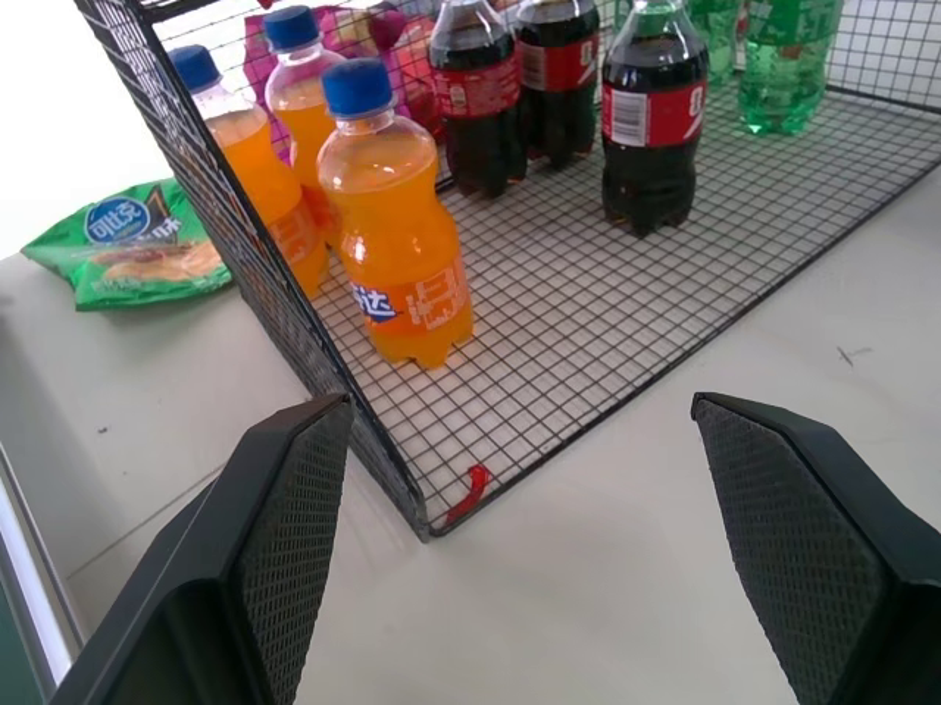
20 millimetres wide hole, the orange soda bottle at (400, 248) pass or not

no

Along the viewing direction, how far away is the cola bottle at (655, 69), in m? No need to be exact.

approximately 0.31 metres

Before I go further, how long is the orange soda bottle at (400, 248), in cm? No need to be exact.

approximately 16 centimetres

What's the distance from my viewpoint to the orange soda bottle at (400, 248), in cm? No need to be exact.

approximately 28 centimetres

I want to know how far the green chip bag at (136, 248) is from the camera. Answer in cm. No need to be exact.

approximately 45 centimetres

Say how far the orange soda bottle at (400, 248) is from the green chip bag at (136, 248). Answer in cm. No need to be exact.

approximately 29 centimetres

